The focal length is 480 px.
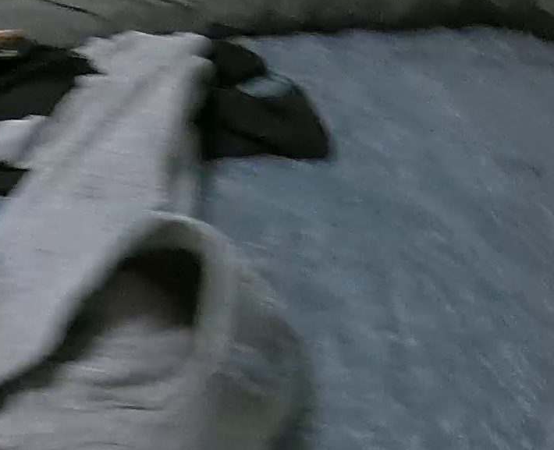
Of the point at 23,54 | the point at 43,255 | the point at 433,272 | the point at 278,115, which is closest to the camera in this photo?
the point at 43,255

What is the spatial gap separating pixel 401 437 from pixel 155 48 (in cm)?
46.4

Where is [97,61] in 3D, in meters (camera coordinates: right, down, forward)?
(-0.218, -0.231, 0.588)

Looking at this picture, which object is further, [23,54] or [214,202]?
[23,54]

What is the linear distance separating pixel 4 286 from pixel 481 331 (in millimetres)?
285

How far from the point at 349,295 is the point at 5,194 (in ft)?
1.144

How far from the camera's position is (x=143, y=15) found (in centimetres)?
66.5

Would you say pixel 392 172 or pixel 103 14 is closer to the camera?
pixel 392 172

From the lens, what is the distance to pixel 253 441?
0.196m

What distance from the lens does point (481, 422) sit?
23.5 cm

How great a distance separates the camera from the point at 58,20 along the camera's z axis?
2.129 ft

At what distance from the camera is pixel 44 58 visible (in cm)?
58.7

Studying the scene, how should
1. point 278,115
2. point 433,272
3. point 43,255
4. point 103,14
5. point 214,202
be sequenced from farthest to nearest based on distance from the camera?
1. point 103,14
2. point 278,115
3. point 214,202
4. point 433,272
5. point 43,255

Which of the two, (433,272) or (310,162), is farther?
(310,162)

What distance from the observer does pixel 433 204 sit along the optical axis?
1.272 feet

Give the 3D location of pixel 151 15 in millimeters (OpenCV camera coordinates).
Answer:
(-162, -327, 667)

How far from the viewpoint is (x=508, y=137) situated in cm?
48.2

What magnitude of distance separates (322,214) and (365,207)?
0.122ft

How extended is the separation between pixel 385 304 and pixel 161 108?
225mm

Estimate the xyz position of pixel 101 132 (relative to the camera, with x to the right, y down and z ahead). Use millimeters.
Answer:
(-135, -80, 364)

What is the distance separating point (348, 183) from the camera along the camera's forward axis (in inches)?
16.22

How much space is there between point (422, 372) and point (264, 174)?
226 millimetres

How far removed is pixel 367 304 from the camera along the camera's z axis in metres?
0.303
